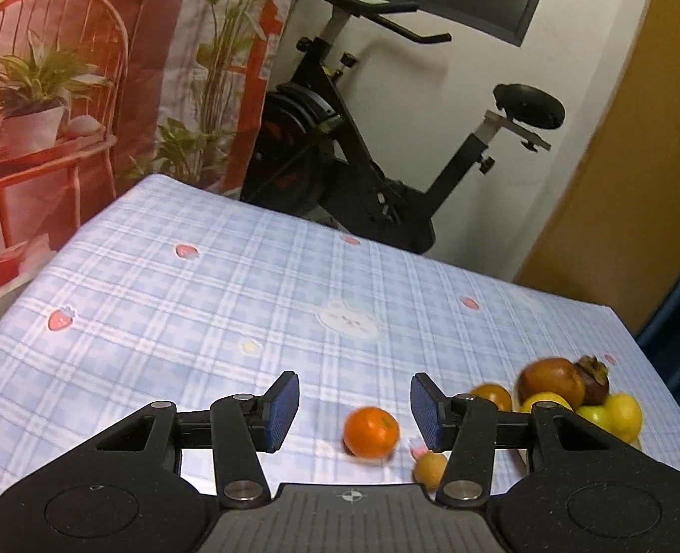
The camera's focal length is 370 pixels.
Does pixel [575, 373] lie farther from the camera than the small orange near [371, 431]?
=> Yes.
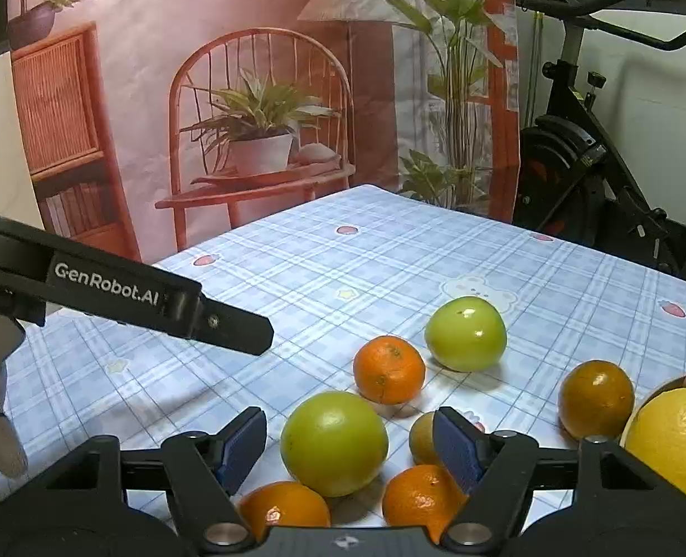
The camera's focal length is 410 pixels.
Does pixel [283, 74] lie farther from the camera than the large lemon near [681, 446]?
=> Yes.
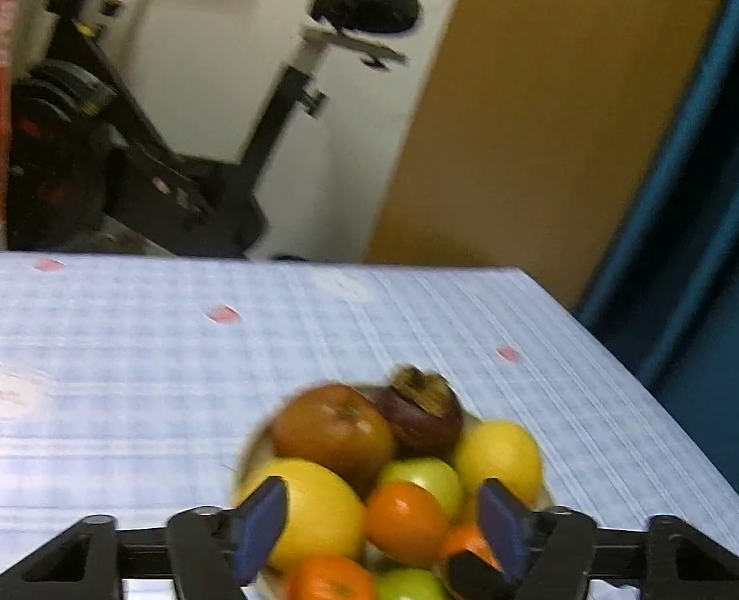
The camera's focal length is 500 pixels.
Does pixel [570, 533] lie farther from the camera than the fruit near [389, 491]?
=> No.
